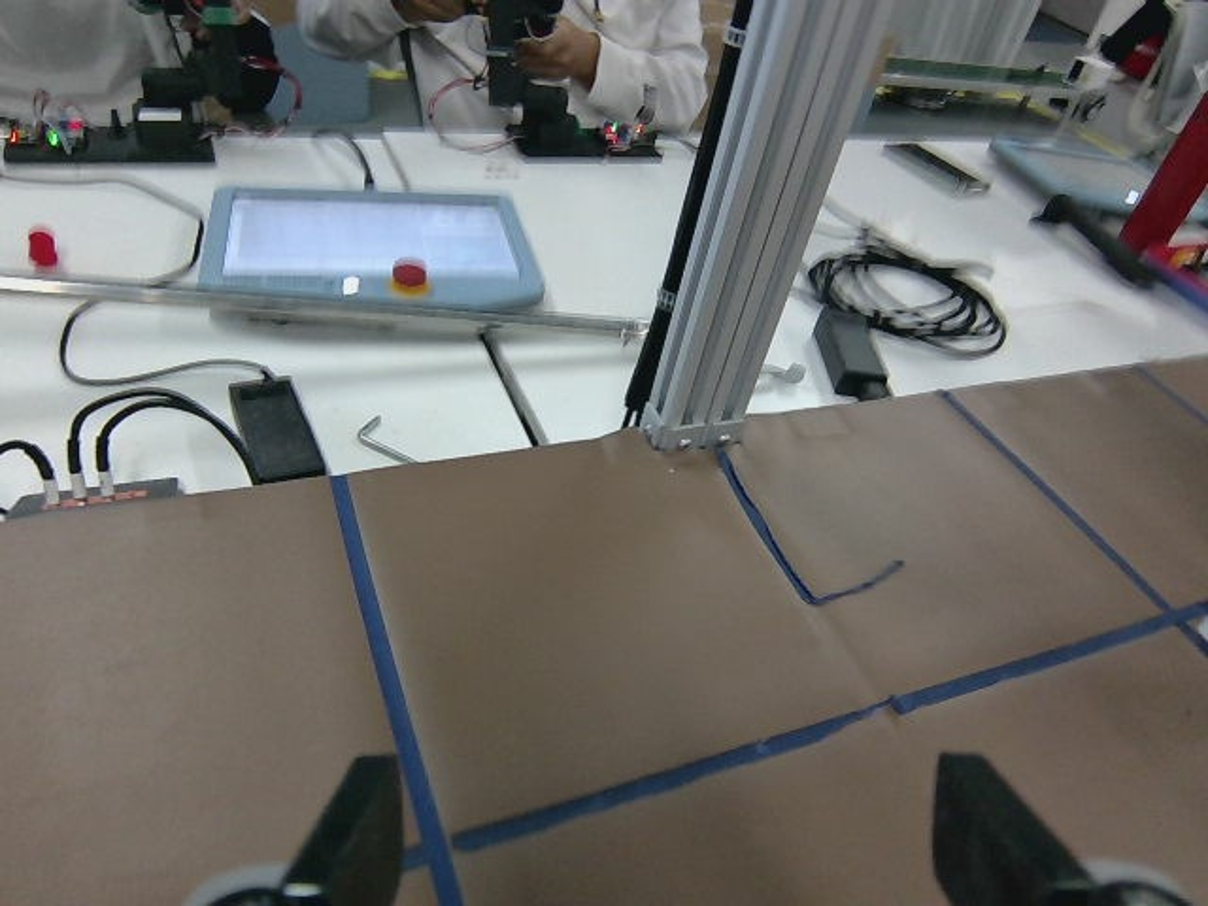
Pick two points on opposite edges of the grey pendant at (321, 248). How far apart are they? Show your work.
Physical size ≈ 29.5 cm
Endpoints: (203, 245), (535, 255)
Size in pixels = √((535 − 203)² + (255 − 245)²) = 332 px
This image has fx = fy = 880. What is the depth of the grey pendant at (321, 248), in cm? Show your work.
Depth = focal length × physical size ÷ size in pixels = 880 × 29.5 ÷ 332 = 78.2 cm
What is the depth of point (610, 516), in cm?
54.0
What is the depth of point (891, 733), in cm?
46.1
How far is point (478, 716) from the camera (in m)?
0.424
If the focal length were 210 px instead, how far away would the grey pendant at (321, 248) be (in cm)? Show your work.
Depth = focal length × physical size ÷ size in pixels = 210 × 29.5 ÷ 332 = 18.7 cm
